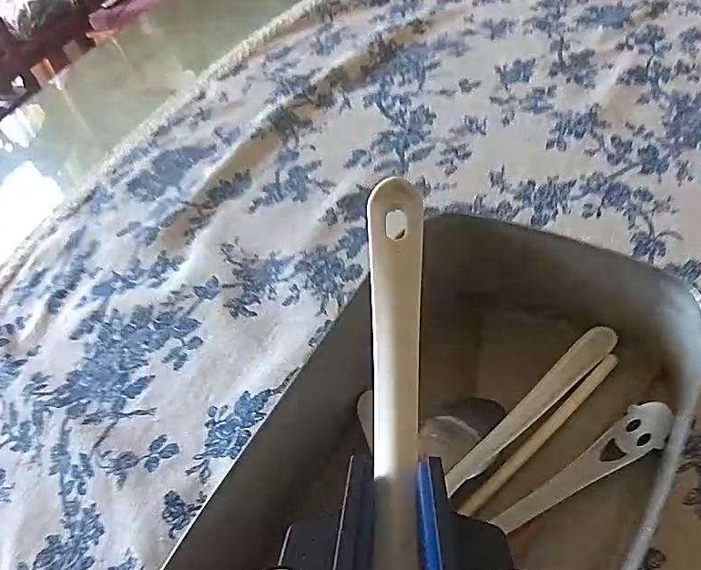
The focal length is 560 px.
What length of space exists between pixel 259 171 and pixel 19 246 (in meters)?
0.220

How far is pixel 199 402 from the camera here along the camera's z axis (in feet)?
0.843

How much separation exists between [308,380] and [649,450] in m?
0.127

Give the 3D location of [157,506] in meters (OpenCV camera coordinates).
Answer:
(-0.087, 0.095, 0.222)

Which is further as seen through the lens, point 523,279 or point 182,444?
point 182,444

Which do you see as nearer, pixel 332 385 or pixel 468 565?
pixel 468 565

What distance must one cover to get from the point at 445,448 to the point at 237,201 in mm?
219

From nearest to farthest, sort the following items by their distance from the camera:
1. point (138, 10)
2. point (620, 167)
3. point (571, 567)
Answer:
point (571, 567) → point (620, 167) → point (138, 10)

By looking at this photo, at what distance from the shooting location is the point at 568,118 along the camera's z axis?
1.066 ft

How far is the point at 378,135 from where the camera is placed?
1.182ft

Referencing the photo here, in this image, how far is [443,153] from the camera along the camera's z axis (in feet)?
1.081

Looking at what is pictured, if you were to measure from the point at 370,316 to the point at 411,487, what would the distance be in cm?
9.9

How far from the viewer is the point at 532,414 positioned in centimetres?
19.5

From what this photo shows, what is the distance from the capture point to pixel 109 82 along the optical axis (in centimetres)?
59.6

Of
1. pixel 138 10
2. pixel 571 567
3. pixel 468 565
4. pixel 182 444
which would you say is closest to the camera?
pixel 468 565

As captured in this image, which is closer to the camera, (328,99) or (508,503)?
(508,503)

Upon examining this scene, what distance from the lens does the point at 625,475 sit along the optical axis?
180mm

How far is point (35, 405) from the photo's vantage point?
28.0cm

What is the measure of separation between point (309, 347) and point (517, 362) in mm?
95

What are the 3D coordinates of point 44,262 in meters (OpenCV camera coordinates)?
(-0.230, -0.021, 0.377)

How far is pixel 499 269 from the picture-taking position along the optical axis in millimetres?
223

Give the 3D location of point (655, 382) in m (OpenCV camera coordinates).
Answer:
(0.120, 0.037, 0.197)
